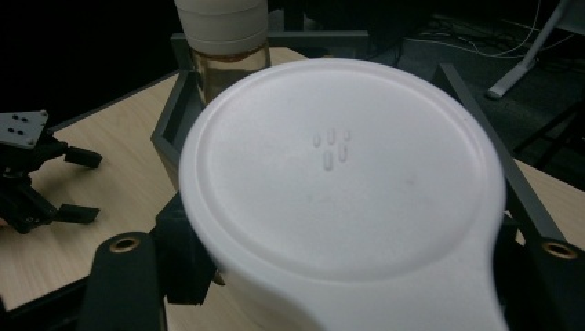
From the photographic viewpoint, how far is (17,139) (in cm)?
29.2

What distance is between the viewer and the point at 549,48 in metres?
2.068

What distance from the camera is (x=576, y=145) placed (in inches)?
39.69

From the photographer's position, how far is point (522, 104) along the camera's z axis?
1793 millimetres

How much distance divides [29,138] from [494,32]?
2911 mm

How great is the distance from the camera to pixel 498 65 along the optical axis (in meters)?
2.073

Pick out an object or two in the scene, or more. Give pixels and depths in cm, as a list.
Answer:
- white-lidded jar [338, 186]: 7.4 cm

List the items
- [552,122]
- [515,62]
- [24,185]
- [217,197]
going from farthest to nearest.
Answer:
[515,62] > [552,122] > [24,185] > [217,197]

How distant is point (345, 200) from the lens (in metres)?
0.071

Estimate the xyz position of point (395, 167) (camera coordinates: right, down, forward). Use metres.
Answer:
(0.026, 0.001, 0.076)

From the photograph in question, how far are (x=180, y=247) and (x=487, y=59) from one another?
2615mm

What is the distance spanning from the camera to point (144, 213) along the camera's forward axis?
1.247 ft

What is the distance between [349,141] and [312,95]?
2.0cm

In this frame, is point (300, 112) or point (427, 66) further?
point (427, 66)

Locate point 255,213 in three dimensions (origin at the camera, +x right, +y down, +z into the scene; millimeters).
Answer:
(-8, 11, 70)

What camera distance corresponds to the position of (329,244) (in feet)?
0.213

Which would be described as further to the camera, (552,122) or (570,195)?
(552,122)
